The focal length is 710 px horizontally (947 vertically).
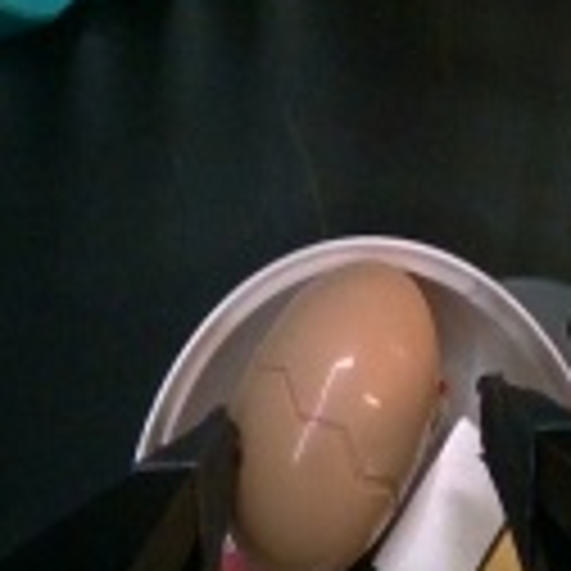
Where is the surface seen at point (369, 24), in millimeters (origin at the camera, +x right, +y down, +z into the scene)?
(25, -58, 210)

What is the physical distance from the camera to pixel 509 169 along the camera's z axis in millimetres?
205

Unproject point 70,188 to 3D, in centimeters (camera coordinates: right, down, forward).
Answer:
(-6.4, -2.2, 21.8)

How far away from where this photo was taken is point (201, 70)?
21.4 cm

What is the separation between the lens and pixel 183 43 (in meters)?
0.215

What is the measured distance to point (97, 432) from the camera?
215 millimetres

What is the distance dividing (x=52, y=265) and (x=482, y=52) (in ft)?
0.447

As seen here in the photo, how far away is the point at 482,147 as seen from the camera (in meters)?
0.206

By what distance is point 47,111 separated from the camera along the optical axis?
0.219m

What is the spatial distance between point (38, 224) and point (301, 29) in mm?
89

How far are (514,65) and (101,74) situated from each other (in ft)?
0.401

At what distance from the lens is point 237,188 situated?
0.213m

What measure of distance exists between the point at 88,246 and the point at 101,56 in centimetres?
4.3

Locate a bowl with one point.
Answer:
[559,319]

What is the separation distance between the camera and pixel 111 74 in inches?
8.55

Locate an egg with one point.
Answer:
(346,410)
